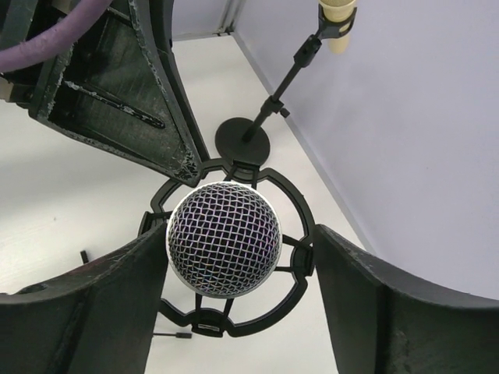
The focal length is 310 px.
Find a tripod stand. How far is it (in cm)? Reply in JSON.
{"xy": [242, 140], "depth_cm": 59.9}
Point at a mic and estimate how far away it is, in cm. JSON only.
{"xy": [224, 234], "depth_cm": 12.5}
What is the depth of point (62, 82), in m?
0.141
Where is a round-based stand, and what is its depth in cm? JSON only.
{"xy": [252, 152], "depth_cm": 59.9}
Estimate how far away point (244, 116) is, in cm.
64.8
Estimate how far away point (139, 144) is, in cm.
16.3
